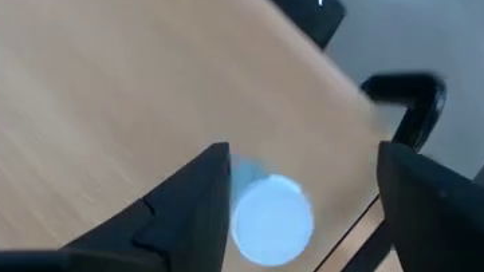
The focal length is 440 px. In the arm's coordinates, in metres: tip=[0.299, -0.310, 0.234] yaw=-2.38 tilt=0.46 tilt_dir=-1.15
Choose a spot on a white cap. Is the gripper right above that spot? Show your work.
White cap: at (271, 212)
Spot straight below the gripper: (261, 139)
Error right in the picture ≈ -0.006 m, ignoring height (the point only appears right of the landing spot because of the viewpoint)
Error up in the picture ≈ -0.019 m
Picture right, in the arm's axes = (cos(yaw), sin(yaw)) = (cos(-2.38), sin(-2.38)) = (-0.724, -0.690)
Picture up, in the arm's axes = (-sin(yaw), cos(yaw)) = (0.690, -0.724)
Move = error right * picture right + error up * picture up = -0.006 * (-0.724, -0.690) + (-0.019) * (0.690, -0.724) = (-0.009, 0.018) m
Target = tip + move = (0.299, -0.310) + (-0.009, 0.018) = (0.290, -0.292) m
Distance to move = sqrt((-0.009)^2 + 0.018^2) = 0.02012 m
Lined up (within 0.02 m)? 0.02012 >= 0.02, so no
